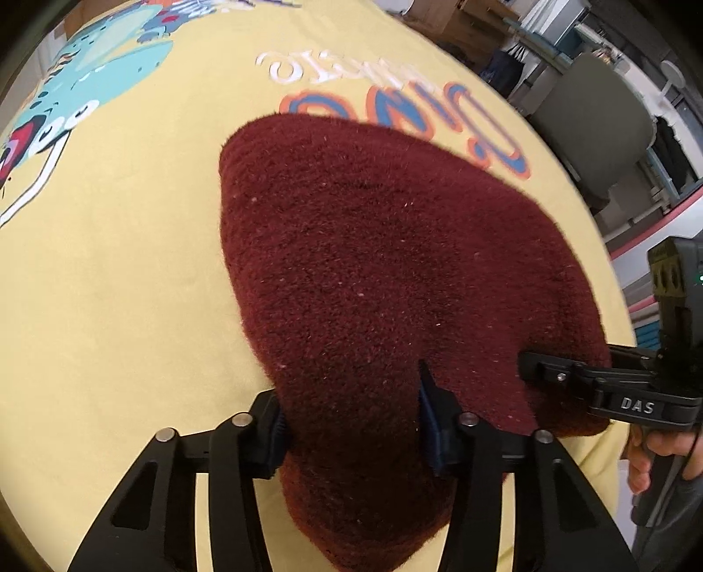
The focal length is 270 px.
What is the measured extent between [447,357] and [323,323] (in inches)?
2.55

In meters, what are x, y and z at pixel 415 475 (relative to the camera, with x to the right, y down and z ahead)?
(0.022, 0.065, 0.082)

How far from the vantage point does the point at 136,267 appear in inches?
5.13

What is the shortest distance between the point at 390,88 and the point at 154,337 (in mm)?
355

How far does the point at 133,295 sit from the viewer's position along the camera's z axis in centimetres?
12.5

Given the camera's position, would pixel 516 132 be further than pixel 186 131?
Yes

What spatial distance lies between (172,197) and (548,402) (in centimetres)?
29.3

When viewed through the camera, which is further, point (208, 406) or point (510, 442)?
point (208, 406)

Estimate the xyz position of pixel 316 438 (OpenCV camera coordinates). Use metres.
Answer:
(-0.013, 0.049, 0.084)

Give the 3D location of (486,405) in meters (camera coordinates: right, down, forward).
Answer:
(0.068, 0.056, 0.121)

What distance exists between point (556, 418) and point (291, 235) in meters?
0.199

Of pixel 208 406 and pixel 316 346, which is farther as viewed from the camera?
pixel 208 406

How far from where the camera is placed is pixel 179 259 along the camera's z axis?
14.0 centimetres

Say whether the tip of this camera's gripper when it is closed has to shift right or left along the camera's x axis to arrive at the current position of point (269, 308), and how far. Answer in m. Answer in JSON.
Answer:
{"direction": "left", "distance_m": 0.030}

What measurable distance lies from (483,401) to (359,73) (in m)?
0.373

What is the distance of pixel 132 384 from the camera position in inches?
4.31

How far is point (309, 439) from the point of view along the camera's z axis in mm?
84

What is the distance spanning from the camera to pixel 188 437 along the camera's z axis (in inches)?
2.64

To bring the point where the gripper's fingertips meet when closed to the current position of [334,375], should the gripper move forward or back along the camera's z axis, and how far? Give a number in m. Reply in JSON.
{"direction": "back", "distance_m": 0.043}

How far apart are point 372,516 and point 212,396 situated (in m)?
0.097

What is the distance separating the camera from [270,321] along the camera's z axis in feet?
0.304

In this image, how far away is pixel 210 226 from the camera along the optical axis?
151 millimetres

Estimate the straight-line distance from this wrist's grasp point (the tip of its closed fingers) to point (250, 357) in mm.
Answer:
55

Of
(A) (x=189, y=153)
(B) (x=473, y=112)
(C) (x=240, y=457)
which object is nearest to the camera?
(C) (x=240, y=457)

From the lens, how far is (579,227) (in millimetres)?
293

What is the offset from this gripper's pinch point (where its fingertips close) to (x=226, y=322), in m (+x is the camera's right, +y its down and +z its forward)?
(-0.070, -0.021, 0.006)

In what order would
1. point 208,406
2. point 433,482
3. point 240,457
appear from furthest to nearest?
point 208,406 > point 433,482 > point 240,457
